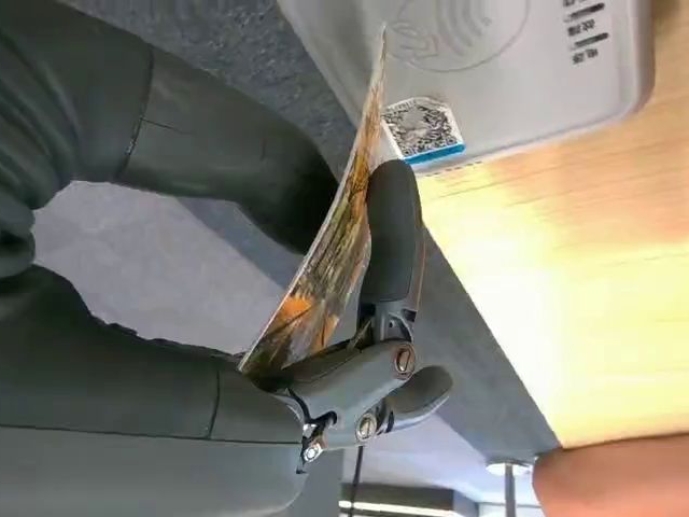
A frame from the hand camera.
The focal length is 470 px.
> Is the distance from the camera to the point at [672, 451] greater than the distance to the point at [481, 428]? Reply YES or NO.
NO.
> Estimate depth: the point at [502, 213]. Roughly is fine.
Close to 214 millimeters.
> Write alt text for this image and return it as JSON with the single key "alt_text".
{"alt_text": "Dark robotic fingers holding a thin, colourful printed card beside a pale plastic device on a light wood surface."}
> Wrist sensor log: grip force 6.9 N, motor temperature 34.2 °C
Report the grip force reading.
6.9 N
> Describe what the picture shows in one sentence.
A dark robotic hand grips a thin printed card edge-on, next to a pale plastic device with a QR code sticker on a light wood surface.
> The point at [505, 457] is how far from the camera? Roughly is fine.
Estimated at 3543 millimeters.
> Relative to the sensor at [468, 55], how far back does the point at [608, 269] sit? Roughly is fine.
Roughly 117 millimeters farther from the camera.
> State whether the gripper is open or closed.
Closed on a thin card
